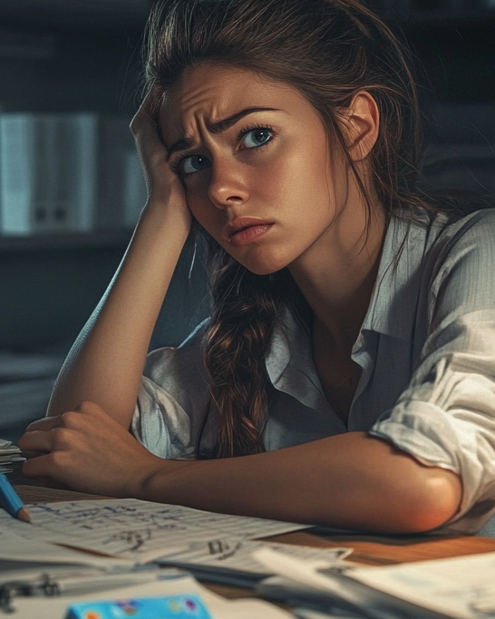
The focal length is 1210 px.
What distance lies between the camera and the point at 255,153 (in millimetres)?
1349

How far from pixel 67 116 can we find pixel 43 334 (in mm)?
661

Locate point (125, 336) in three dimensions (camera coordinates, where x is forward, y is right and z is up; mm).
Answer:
(1415, -143, -32)

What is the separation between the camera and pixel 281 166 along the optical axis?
1348 mm

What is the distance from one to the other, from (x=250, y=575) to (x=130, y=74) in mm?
2586

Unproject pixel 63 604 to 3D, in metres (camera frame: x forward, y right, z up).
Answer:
(0.71, -0.11, -0.17)

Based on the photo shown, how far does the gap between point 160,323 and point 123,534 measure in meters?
0.82

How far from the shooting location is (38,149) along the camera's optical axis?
2.71 m

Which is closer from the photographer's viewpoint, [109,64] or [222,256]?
[222,256]

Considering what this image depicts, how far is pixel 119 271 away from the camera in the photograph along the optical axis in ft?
4.89

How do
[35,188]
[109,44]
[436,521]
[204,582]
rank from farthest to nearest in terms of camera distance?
[109,44] > [35,188] > [436,521] > [204,582]

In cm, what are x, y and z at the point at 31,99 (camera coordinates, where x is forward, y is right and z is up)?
(310, -56, 54)

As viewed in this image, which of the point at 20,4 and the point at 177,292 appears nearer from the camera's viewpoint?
the point at 177,292

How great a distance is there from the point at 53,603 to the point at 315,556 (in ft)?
0.67

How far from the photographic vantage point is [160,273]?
4.84ft

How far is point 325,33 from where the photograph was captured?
4.80ft

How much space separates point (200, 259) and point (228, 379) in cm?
26

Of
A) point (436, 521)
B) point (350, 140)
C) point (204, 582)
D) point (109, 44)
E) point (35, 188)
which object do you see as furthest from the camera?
point (109, 44)

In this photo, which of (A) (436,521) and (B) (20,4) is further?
(B) (20,4)

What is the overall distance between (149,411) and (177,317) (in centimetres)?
34

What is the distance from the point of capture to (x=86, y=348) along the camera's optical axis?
4.65 ft

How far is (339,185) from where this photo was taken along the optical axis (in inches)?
56.6

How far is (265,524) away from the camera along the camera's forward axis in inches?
38.2
